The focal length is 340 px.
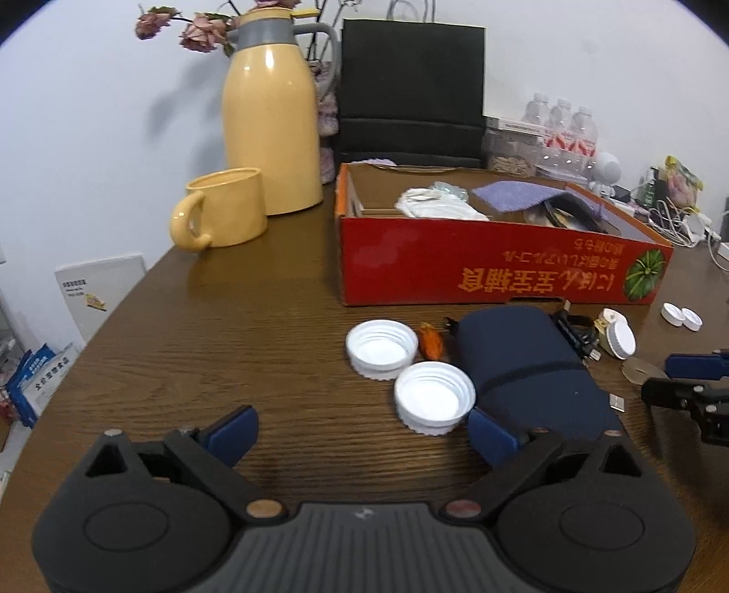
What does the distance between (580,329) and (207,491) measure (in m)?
0.242

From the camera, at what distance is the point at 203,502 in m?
0.057

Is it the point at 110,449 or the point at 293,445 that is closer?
the point at 110,449

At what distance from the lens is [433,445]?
0.532ft

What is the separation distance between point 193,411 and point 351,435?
3.71 inches

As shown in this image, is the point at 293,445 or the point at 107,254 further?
the point at 107,254

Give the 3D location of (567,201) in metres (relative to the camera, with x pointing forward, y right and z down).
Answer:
(0.293, 0.213, -0.134)

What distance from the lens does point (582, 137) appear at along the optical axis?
551 millimetres

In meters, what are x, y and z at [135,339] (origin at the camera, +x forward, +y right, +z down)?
(0.231, -0.188, 0.008)

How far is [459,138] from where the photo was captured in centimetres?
52.1

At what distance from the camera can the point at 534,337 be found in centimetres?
17.5

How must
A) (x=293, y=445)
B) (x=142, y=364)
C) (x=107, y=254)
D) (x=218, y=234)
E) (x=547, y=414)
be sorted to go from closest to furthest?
(x=547, y=414) → (x=293, y=445) → (x=142, y=364) → (x=218, y=234) → (x=107, y=254)

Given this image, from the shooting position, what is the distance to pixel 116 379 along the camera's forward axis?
19.4 cm

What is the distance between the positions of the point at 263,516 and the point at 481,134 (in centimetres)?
63.9

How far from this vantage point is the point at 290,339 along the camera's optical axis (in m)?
0.229

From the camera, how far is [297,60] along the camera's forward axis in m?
0.347

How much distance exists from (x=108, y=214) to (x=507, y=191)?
36.56 inches

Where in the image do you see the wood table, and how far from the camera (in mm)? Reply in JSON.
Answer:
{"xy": [228, 329], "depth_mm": 241}
